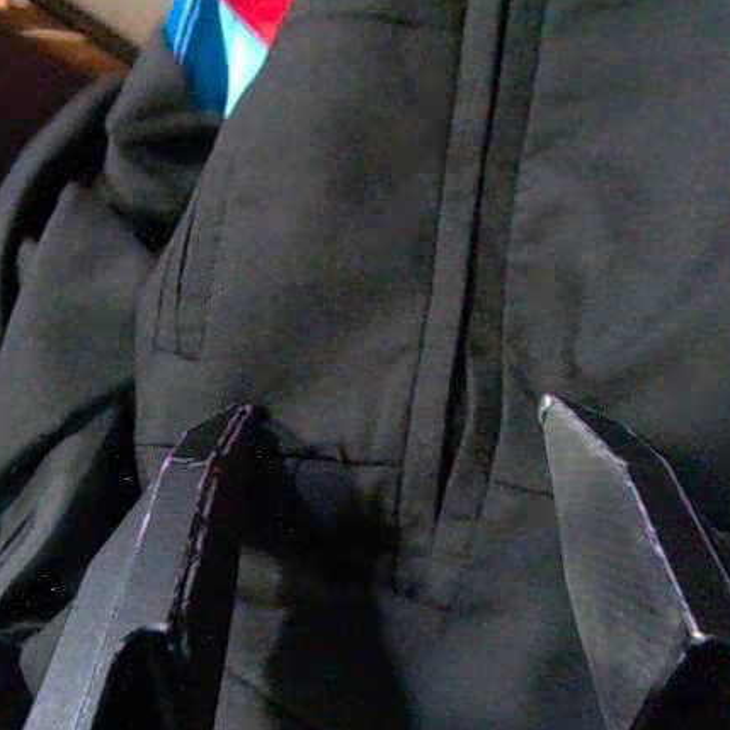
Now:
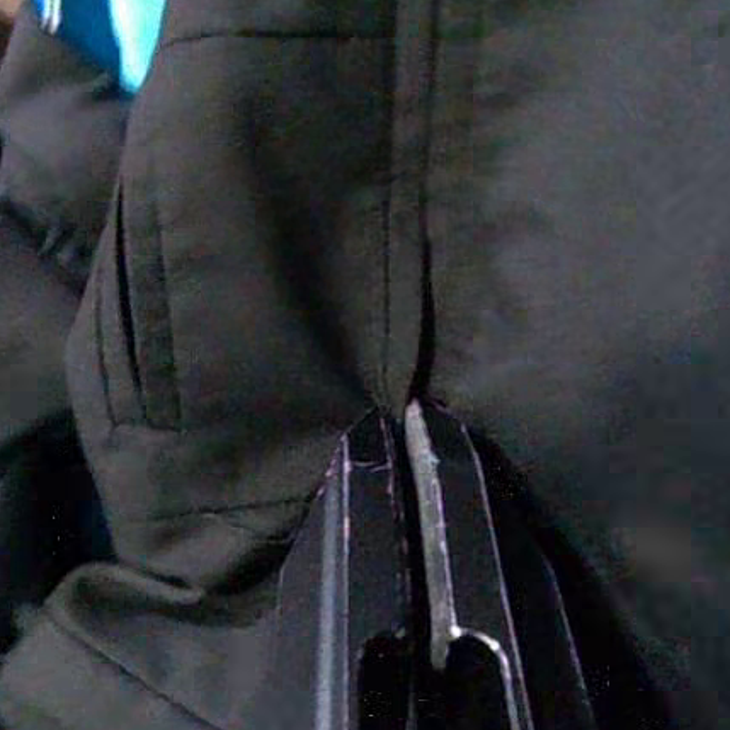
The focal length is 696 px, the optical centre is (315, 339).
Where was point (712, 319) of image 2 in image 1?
out of view
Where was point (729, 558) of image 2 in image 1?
out of view
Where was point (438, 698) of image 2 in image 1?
on the gripper
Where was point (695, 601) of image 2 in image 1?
out of view
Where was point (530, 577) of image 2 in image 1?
on the gripper
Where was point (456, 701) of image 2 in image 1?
on the gripper
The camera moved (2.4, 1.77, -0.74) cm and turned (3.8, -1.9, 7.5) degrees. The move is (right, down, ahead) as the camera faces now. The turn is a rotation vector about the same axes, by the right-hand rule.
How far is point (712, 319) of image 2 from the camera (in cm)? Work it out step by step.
Match in image 1: out of view, so can't triangulate
Depth ≈ 7.7 cm
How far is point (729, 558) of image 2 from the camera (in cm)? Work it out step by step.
Match in image 1: out of view, so can't triangulate
Depth ≈ 7.3 cm
